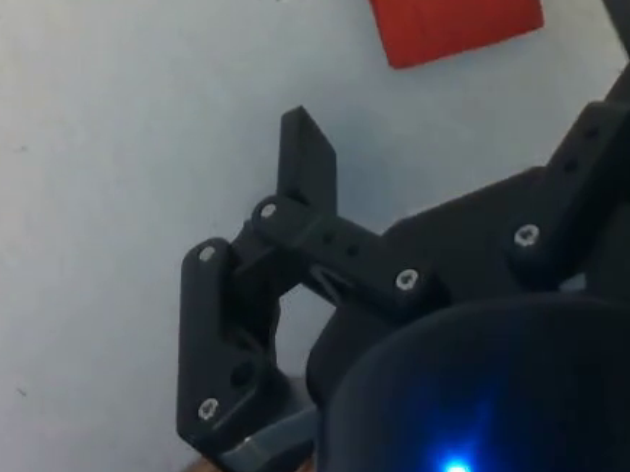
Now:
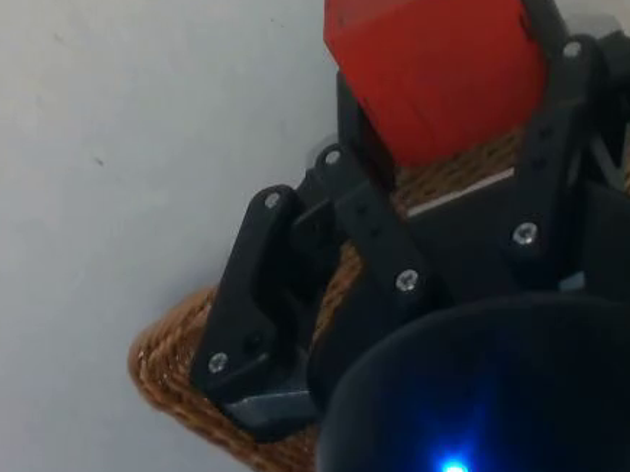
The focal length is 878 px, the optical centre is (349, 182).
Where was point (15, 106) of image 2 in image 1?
out of view
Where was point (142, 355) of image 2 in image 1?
out of view
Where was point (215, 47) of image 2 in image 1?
[153, 278]
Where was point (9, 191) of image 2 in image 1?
out of view
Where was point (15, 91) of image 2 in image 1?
out of view
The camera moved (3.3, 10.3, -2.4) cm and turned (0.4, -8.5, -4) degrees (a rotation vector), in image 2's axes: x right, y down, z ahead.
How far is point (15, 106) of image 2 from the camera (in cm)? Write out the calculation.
Match in image 1: out of view, so can't triangulate
Estimated depth ≈ 44.5 cm
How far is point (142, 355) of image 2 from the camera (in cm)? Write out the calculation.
Match in image 1: out of view, so can't triangulate
Estimated depth ≈ 43.5 cm
